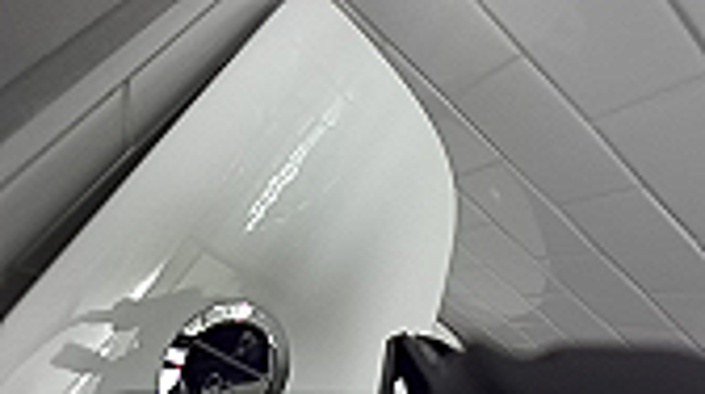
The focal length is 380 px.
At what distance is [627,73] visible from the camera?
0.273 meters

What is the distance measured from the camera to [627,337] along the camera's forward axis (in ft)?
1.617

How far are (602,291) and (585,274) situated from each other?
0.115ft

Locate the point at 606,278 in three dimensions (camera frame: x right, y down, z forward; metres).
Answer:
(0.298, 0.082, 0.429)

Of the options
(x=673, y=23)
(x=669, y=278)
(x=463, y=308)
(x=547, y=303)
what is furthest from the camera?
(x=463, y=308)

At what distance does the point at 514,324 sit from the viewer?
24.76 inches

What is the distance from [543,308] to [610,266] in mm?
154

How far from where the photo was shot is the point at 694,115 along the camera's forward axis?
0.269m

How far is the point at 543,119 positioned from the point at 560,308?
0.314 m

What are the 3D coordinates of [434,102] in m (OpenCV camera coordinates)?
(0.087, -0.105, 0.376)

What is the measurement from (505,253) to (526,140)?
18.5cm

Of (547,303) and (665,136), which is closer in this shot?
(665,136)

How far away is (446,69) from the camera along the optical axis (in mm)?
346

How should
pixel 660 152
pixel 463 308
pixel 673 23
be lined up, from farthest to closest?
pixel 463 308, pixel 660 152, pixel 673 23

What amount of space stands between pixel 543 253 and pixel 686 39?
26.9 cm

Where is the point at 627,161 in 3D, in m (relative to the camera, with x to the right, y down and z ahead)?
(0.239, -0.040, 0.319)

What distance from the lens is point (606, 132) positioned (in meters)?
0.311

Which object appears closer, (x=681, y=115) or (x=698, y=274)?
(x=681, y=115)

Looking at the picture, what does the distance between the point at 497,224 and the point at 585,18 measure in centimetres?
24.7

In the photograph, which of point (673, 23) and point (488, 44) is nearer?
point (673, 23)

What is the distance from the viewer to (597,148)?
324 millimetres

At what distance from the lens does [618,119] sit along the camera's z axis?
0.299 meters

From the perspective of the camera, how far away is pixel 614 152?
0.319m
